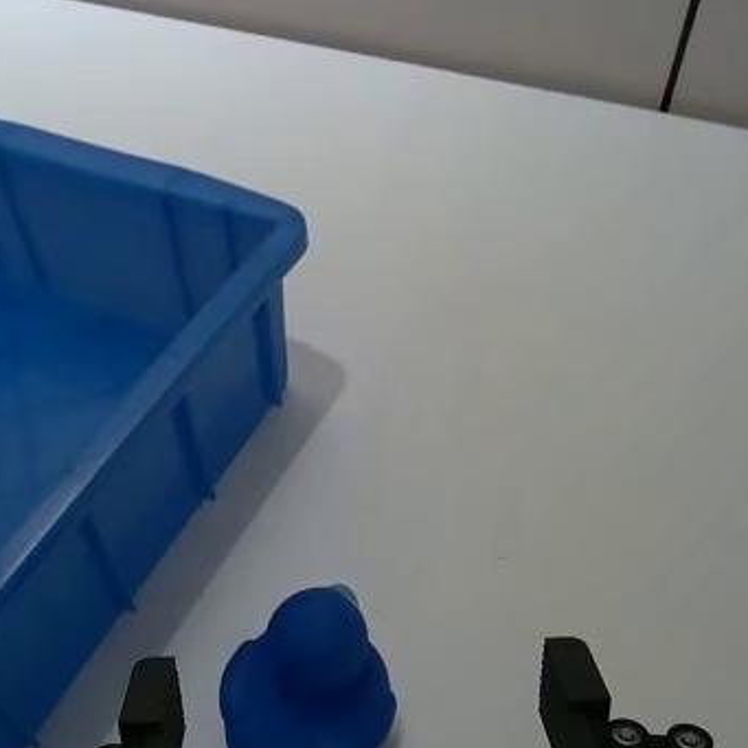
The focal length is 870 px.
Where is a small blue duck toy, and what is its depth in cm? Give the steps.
Position in the image: (308, 683)
Opposite edges: (224, 728), (382, 658)
Apparent size = sqrt((382 - 224)^2 + (728 - 658)^2) = 173 px
True size ≈ 4.7 cm
Distance from the camera = focal length * true size / apparent size = 870 * 4.7 / 173 = 23.6 cm
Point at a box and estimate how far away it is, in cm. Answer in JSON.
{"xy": [189, 213], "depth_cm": 29.8}
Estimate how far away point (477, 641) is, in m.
0.269
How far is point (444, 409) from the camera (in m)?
0.330
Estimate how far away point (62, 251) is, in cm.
34.4
